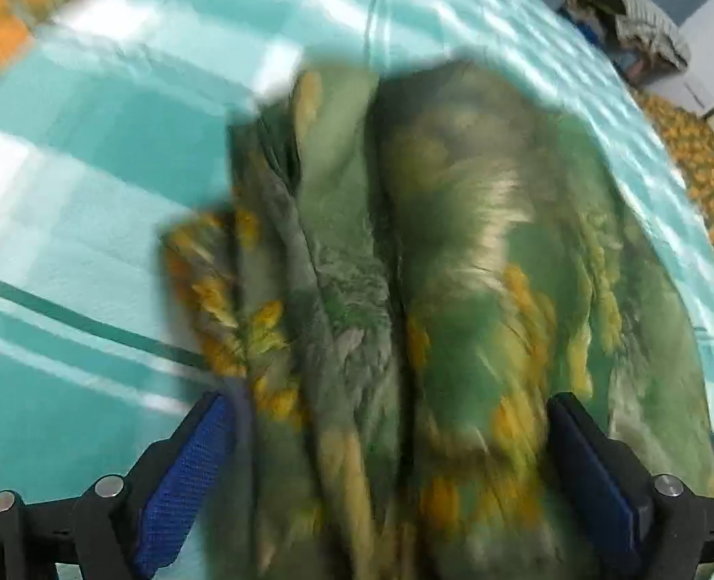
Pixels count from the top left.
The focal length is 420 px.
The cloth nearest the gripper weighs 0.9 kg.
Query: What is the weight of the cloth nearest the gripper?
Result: It weighs 0.9 kg.
Query: What's nearer the camera in this picture, pixel 382,11 or the teal-and-white checked bedspread at 46,138? Reply in plain English.
Result: The teal-and-white checked bedspread at 46,138.
Query: In the actual world, pixel 575,104 is how far from the teal-and-white checked bedspread at 46,138? Reply in plain English.
Result: roughly 72.7 centimetres
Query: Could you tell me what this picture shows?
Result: A gripper's two dark fingers with blue pads are at a crumpled green and yellow patterned cloth, which lies on a teal and white checked fabric.
Query: If I'm looking through this camera, how far away is pixel 313,42? Reply in plain English.
Result: About 30.3 centimetres.
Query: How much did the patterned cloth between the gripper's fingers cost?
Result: I can't tell its price from the photo.
